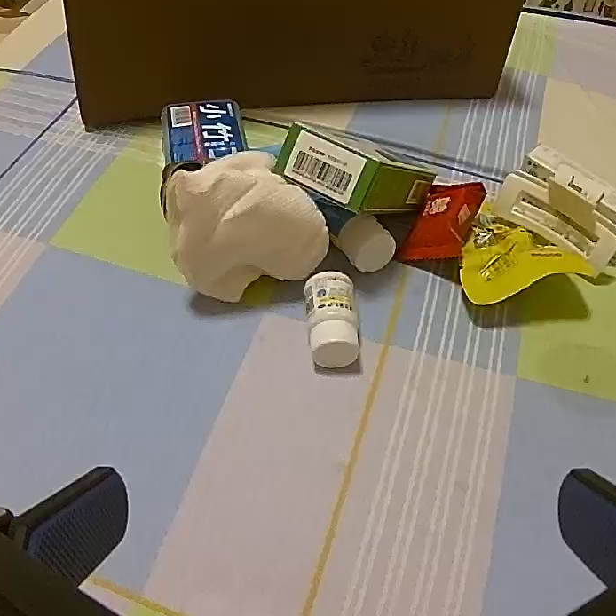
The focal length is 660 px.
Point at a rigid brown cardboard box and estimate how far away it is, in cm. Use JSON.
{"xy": [289, 42], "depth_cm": 44.4}
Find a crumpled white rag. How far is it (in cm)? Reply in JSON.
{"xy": [242, 232], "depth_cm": 33.3}
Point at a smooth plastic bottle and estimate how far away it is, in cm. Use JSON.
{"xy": [331, 317], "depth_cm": 34.1}
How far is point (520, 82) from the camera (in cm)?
55.8
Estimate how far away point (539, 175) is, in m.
0.435
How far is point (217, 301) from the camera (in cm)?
37.0
